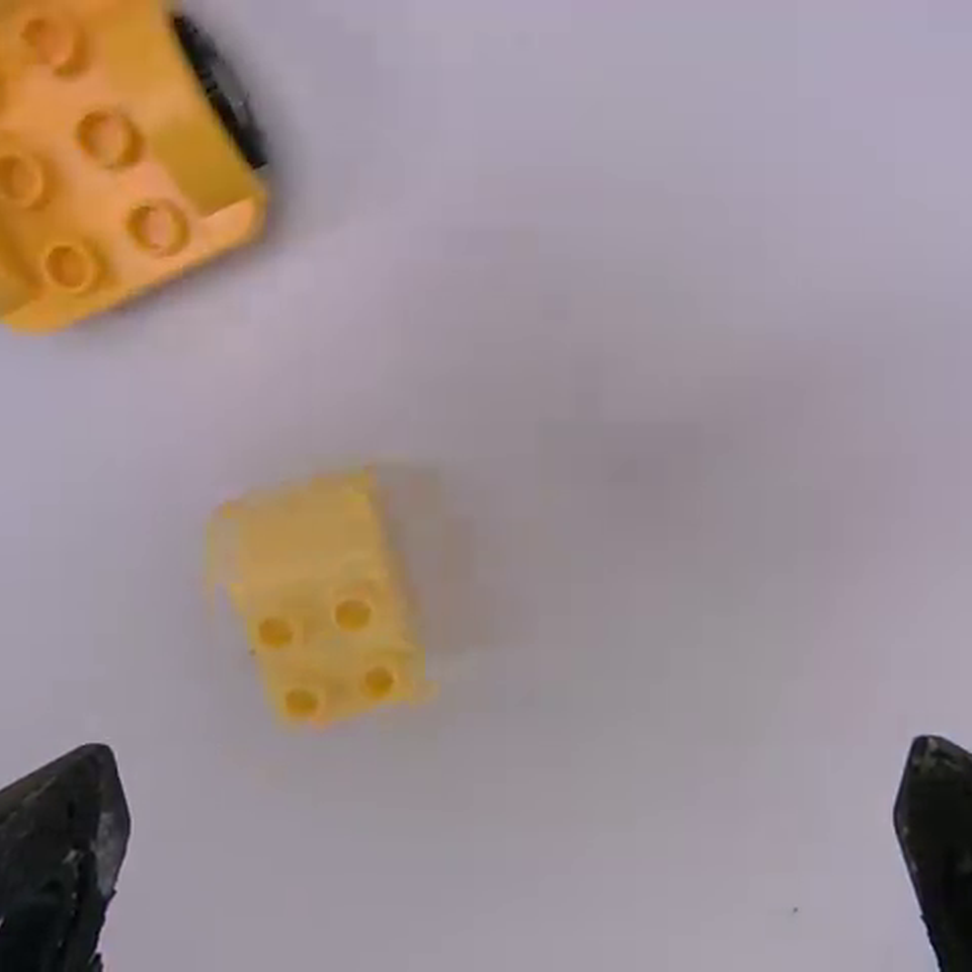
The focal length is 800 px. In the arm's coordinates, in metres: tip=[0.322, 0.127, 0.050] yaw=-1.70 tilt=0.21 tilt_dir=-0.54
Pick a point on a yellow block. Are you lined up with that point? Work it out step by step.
Yellow block: pixel (327, 610)
Going straight down, the gripper lands at: (480, 550)
Error right in the image ~ -0.032 m
Error up in the image ~ -0.004 m
Image right, in the arm's axes = (cos(yaw), sin(yaw)) = (cos(-1.70), sin(-1.70)) = (-0.129, -0.992)
Image up, in the arm's axes = (-sin(yaw), cos(yaw)) = (0.992, -0.129)
Move = error right * image right + error up * image up = -0.032 * (-0.129, -0.992) + (-0.004) * (0.992, -0.129) = (0.000, 0.032) m
New position = tip + move = (0.322, 0.127) + (0.000, 0.032) = (0.322, 0.159) m
Distance to move = sqrt(0.000**2 + 0.032**2) = 0.032 m
Lined up (within 0.02 m)? 0.032 >= 0.02, so no
